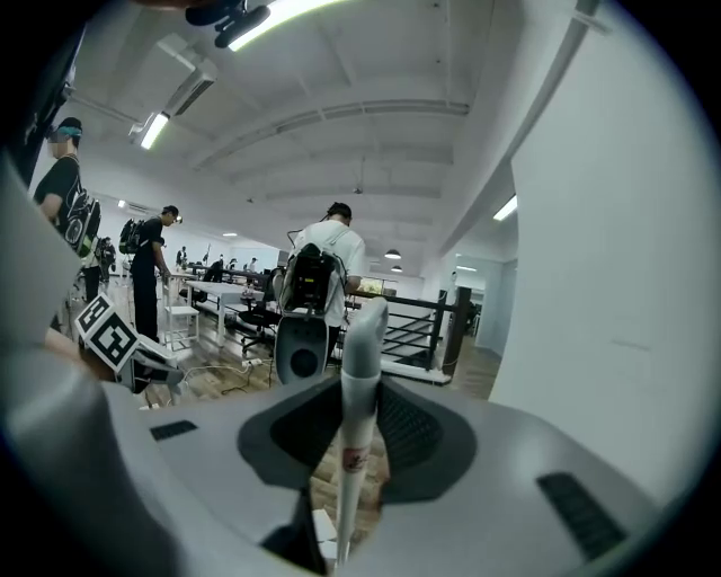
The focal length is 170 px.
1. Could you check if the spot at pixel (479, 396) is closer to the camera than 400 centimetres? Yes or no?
Yes
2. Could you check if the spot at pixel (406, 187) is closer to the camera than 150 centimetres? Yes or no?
No
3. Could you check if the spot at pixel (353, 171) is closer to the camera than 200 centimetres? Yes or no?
No
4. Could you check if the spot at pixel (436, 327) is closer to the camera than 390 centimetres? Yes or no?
Yes
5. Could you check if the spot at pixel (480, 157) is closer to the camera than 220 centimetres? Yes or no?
Yes
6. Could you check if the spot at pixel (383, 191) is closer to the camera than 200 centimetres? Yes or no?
No
